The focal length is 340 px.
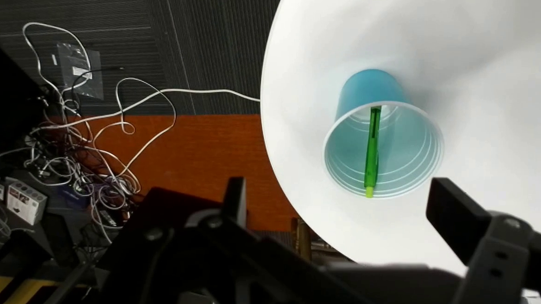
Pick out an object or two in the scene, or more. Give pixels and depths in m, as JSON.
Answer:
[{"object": "green pen", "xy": [373, 146], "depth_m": 0.315}]

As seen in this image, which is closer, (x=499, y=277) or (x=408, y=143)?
(x=499, y=277)

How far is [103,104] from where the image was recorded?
1.260m

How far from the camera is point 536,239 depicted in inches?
4.37

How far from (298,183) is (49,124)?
129.2 centimetres

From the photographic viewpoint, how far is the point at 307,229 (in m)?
1.034

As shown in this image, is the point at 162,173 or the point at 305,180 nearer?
the point at 305,180

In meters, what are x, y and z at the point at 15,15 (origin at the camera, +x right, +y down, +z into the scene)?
(-0.841, -0.453, 1.125)

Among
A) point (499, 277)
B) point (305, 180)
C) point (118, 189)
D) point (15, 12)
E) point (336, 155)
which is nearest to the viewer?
point (499, 277)

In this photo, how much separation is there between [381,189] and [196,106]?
0.971 meters

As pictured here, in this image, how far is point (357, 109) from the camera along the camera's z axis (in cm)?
25.8

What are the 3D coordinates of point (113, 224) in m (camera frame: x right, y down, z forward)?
(-0.730, 0.337, 1.582)

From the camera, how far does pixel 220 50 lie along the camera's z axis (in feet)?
3.468

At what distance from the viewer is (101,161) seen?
141.5cm

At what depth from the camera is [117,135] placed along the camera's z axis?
1.325 metres

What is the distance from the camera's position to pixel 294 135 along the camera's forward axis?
40.6cm

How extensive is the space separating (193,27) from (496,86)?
35.04 inches

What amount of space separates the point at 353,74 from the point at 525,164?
0.733 feet
